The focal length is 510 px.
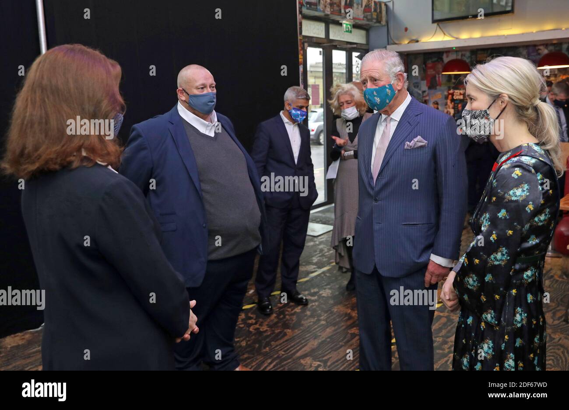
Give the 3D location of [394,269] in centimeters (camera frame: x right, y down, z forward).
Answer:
(52, 30, 242)

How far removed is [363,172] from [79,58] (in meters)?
1.51

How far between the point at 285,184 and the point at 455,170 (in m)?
2.06

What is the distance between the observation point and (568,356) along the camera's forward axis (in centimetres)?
333

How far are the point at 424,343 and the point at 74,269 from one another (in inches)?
68.3

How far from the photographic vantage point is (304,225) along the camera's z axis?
4445 mm

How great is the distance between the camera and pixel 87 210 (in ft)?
4.37

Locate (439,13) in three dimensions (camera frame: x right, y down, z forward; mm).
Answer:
(2718, -3354, 8992)

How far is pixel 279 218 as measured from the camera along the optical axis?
4250mm

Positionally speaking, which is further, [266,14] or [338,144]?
[266,14]

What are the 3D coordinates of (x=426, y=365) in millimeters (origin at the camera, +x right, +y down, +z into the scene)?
(694, 781, 2500)

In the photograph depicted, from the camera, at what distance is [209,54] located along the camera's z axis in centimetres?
496

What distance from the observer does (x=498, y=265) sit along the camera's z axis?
70.6 inches

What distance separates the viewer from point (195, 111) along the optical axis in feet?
9.41

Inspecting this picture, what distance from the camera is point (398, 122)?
2463 mm

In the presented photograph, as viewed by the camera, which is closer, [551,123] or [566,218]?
[551,123]

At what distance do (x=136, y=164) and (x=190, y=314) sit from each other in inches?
46.4

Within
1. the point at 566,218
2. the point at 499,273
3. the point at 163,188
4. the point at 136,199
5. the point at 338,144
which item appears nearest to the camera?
the point at 136,199

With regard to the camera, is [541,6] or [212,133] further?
[541,6]

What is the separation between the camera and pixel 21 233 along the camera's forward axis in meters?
3.74

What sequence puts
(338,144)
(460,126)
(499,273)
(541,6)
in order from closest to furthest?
(499,273)
(460,126)
(338,144)
(541,6)

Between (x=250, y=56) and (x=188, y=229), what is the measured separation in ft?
10.6

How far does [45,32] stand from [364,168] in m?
2.58
